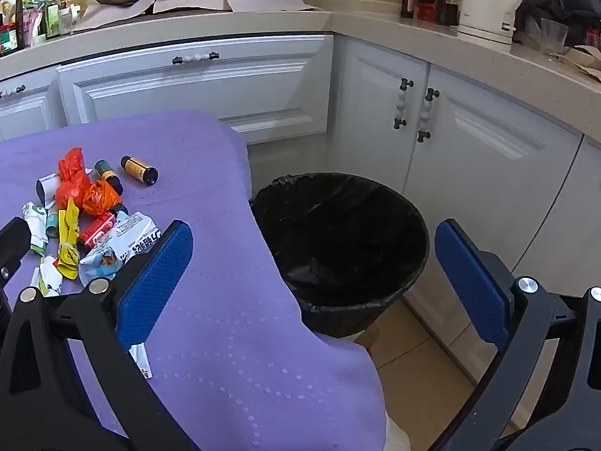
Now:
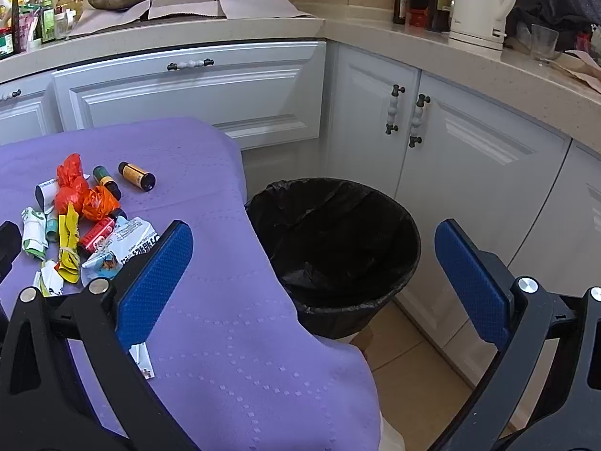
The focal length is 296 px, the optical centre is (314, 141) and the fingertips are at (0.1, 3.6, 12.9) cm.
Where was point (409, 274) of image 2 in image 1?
[418, 271]
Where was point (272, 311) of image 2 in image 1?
[275, 310]
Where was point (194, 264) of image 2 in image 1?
[195, 262]
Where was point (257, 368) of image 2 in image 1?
[258, 370]
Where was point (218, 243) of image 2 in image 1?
[221, 239]
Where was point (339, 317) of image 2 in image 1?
[344, 316]
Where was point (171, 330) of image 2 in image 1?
[172, 330]
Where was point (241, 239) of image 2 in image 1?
[245, 234]
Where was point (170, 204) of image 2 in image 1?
[173, 198]
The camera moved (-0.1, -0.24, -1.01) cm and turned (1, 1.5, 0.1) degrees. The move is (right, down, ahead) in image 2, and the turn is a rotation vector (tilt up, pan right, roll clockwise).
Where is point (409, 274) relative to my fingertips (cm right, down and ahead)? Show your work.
Same point in image 1: (418, 271)
Lens distortion: too large to triangulate
Estimated depth ≈ 33.0 cm
Right of the camera ≈ 12.0 cm
Down from the camera ≈ 16.7 cm
From the fingertips = (right, down, depth) - fingertips = (12.0, 16.7, 33.0) - (0.1, 3.6, 12.9) = (11.9, 13.1, 20.1) cm
If I closed now, would that point be between the fingertips? no
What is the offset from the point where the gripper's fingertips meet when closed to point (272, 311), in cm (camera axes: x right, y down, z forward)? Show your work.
Same point in image 1: (275, 310)
Lens distortion: too large to triangulate
Estimated depth ≈ 20.5 cm
Right of the camera ≈ -3.4 cm
Down from the camera ≈ 13.5 cm
From the fingertips = (right, down, depth) - fingertips = (-3.4, 13.5, 20.5) - (0.1, 3.6, 12.9) = (-3.5, 9.9, 7.6) cm
If I closed now, would that point be between the fingertips? no
